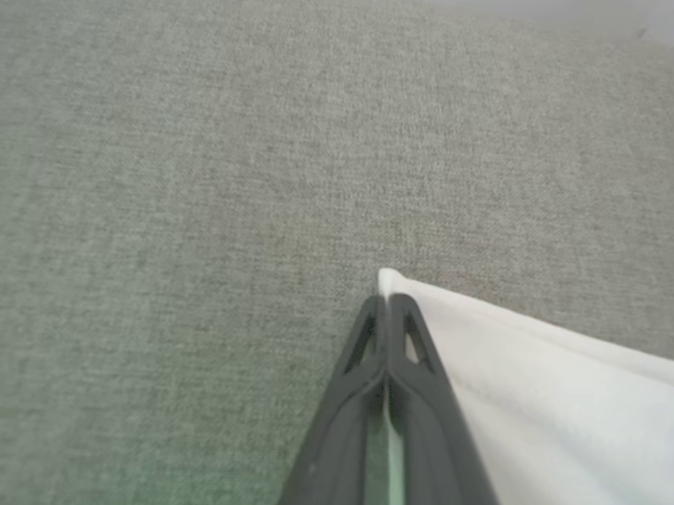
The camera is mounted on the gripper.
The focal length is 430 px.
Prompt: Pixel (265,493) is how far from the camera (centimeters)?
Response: About 8.1 cm.

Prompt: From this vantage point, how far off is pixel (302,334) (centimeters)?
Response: About 9.5 cm.

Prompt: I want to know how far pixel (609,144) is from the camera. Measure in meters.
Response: About 0.128 m.

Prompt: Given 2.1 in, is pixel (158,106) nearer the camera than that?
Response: No.

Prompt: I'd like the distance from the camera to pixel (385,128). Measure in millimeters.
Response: About 123 mm.

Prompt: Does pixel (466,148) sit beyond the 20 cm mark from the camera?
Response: No.

